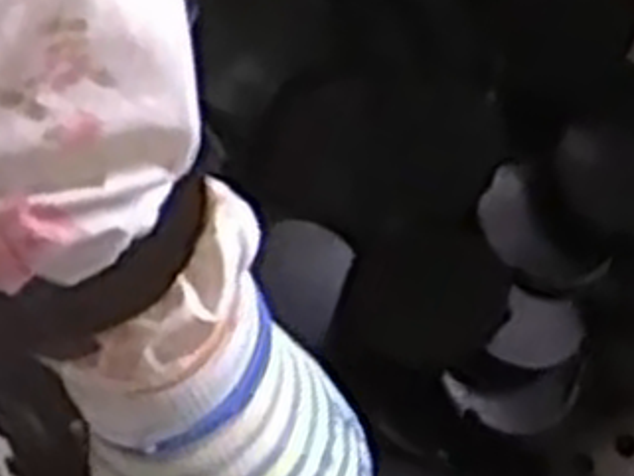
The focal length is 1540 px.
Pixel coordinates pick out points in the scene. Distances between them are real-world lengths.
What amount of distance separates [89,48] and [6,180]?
0.037m

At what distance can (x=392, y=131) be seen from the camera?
621 millimetres

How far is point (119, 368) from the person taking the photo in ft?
1.320

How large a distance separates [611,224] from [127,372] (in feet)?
0.944

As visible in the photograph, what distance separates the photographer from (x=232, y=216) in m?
0.412

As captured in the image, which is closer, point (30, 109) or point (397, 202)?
point (30, 109)

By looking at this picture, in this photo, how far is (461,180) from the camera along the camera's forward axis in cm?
63.6

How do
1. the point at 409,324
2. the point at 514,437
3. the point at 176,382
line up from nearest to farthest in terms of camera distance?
the point at 176,382 → the point at 514,437 → the point at 409,324

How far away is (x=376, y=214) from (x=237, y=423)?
225 mm

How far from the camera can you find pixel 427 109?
24.20 inches

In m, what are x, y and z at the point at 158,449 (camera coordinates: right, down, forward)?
(-0.043, 0.058, 0.425)

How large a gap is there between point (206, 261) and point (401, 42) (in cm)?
24.3

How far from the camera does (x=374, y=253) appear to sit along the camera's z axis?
0.658m

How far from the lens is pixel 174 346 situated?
398 millimetres

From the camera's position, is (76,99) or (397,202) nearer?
(76,99)

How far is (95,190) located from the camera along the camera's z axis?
14.29 inches

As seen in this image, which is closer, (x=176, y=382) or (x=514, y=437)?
(x=176, y=382)

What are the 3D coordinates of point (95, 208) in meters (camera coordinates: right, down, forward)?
(-0.052, -0.007, 0.365)

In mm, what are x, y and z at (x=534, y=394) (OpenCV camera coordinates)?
(86, 61, 604)

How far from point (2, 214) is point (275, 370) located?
4.69 inches

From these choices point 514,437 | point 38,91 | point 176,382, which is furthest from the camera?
point 514,437

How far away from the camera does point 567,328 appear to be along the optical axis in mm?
616

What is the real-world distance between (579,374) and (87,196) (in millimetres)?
301
